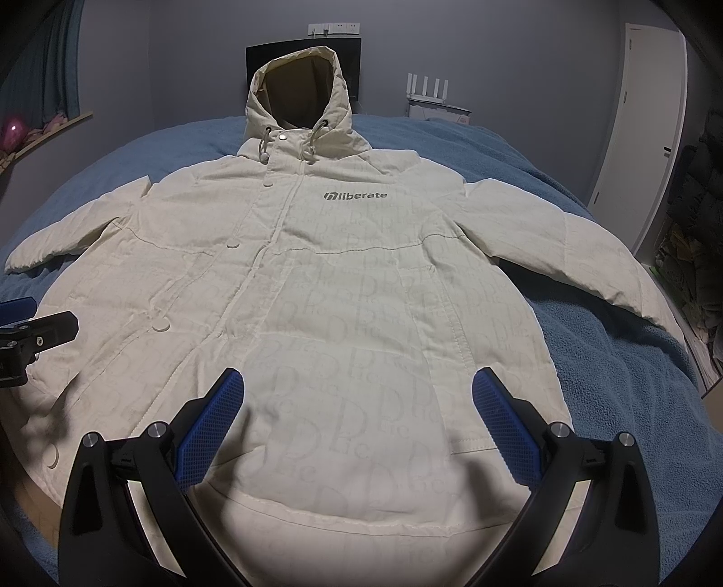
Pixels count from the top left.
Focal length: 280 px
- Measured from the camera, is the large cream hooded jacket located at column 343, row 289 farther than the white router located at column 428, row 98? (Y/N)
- N
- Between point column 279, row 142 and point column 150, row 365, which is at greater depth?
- Point column 279, row 142
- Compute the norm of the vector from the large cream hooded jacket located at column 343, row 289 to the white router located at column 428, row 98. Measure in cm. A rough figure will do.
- 167 centimetres
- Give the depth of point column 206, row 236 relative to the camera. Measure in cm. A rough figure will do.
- 26 centimetres
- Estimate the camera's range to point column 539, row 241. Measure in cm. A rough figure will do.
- 25 centimetres
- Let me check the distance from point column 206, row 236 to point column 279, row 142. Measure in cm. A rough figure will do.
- 24 centimetres
